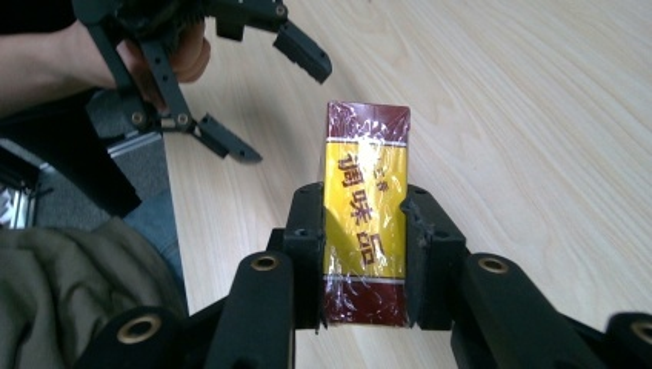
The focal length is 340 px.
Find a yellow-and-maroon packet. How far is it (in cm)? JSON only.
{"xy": [365, 179], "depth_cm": 9.5}
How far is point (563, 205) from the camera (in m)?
0.23
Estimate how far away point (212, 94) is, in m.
0.35
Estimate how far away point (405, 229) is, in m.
0.09
